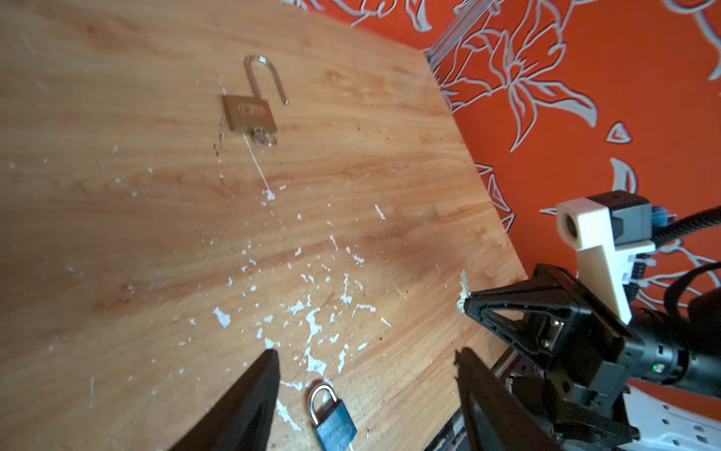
(1) Placing a thin print of this photo face up on a lightbox and looking down, which side would the brass padlock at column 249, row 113 appear on: right or left?
Solution: left
(2) If I push the brass padlock from its right side, will it move away from the centre or toward the centre of the photo?
Solution: away from the centre
